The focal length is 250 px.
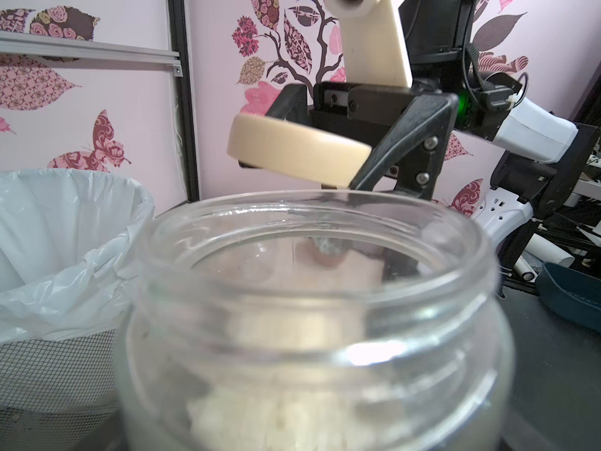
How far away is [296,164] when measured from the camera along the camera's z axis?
111 millimetres

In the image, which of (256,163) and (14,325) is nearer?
(256,163)

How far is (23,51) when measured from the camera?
441 mm

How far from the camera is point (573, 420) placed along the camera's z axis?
0.433 m

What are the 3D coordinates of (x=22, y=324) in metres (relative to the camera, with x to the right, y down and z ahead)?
(-0.198, 0.066, 0.188)

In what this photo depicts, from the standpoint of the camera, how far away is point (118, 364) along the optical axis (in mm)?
68

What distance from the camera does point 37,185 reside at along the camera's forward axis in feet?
1.143

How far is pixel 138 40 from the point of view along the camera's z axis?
0.655 m

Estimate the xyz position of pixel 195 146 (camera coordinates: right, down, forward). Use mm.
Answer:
(-371, -264, 893)

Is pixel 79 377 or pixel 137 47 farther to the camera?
pixel 137 47

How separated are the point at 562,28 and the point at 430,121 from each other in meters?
0.675

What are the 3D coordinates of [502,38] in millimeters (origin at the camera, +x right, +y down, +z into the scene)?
(441, -383, 516)

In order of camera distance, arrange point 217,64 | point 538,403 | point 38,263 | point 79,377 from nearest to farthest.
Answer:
point 79,377 → point 38,263 → point 538,403 → point 217,64

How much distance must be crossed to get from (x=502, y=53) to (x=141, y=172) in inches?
38.86

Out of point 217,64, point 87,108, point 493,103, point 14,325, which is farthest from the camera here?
point 217,64

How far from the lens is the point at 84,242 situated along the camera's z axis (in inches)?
14.43

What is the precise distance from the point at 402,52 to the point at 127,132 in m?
0.792

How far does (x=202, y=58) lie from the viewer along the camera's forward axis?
75.3cm

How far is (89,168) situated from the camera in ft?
2.100

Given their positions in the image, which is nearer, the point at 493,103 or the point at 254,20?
the point at 493,103

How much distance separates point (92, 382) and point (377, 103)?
15.02 inches

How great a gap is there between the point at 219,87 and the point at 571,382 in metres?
1.095

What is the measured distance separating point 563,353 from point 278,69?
95.1cm
